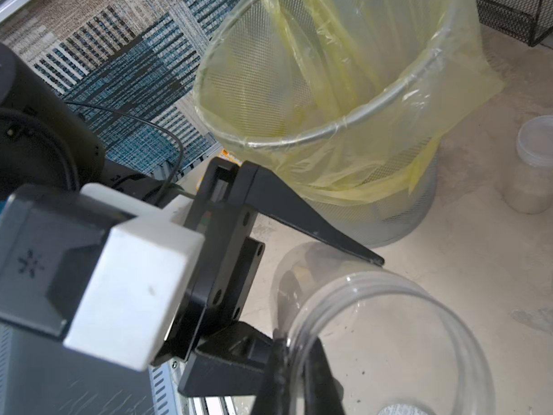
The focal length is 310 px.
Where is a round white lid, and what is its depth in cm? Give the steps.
Pixel: (550, 140)
Endpoints: (550, 115), (550, 167)
Size in pixels = 167 - 115 = 52 px
Physical size ≈ 5.5 cm
Depth = focal length × physical size / size in pixels = 310 × 5.5 / 52 = 32.8 cm
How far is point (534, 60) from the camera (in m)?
0.503
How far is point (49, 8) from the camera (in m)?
0.505
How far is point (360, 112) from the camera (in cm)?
21.8
